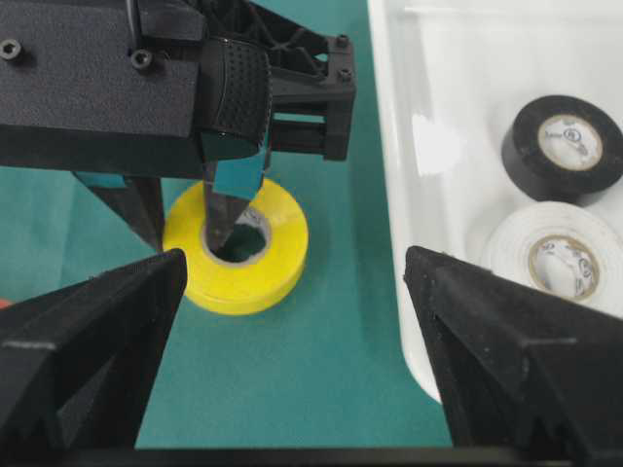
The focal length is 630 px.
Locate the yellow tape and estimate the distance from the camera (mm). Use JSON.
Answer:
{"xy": [277, 244], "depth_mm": 304}

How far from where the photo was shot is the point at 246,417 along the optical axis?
0.293 metres

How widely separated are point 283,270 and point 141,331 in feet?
0.551

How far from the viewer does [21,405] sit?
83mm

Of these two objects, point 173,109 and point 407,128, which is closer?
point 173,109

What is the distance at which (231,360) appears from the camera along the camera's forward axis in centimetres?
30.4

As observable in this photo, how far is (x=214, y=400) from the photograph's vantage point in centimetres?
29.5

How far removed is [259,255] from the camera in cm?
30.2

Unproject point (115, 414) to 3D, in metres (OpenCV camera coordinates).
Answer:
(-0.037, 0.033, 0.120)

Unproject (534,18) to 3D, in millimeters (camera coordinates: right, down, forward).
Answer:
(149, -147, 414)

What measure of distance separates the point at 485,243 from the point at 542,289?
0.039 m

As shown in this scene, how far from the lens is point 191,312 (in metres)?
0.313

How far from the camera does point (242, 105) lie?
190mm

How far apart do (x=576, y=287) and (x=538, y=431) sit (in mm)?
256

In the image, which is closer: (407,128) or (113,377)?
(113,377)

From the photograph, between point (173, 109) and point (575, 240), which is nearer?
point (173, 109)

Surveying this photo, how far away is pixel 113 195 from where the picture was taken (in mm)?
252

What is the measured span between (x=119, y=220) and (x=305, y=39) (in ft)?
0.489
